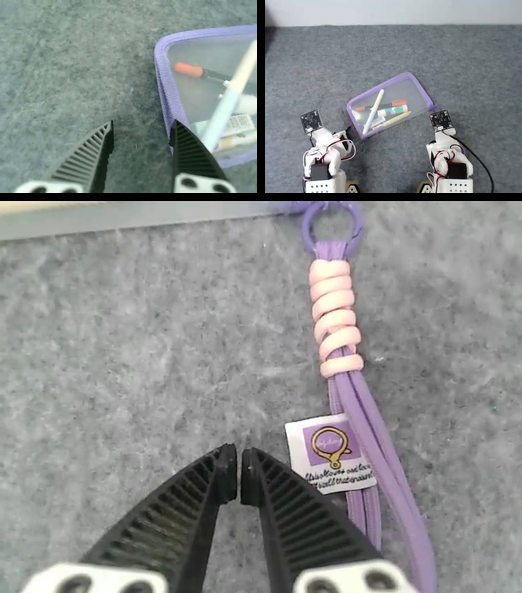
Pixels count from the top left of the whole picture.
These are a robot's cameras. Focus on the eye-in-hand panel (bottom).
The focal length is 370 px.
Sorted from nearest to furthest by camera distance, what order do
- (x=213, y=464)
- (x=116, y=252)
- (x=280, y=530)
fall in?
(x=280, y=530)
(x=213, y=464)
(x=116, y=252)

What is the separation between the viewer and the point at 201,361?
0.451ft

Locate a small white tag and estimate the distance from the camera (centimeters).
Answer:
(330, 455), 13.6 centimeters

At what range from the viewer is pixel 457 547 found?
0.14m

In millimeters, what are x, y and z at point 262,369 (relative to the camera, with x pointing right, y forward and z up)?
(-2, 140, 11)

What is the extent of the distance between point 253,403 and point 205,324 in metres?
0.04

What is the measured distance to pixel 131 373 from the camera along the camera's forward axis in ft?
0.44

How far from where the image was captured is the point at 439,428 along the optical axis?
148 millimetres

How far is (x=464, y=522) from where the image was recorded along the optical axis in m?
0.14

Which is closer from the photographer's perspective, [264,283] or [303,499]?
[303,499]

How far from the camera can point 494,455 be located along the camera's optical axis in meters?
0.15

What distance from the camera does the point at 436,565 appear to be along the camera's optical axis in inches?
5.57

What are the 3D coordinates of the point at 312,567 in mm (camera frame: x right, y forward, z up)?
(9, 77, -35)

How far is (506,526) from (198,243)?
0.540 ft

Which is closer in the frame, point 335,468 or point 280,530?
point 280,530

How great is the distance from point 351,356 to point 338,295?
0.080ft

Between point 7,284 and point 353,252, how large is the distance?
0.428ft

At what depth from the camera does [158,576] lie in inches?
2.76
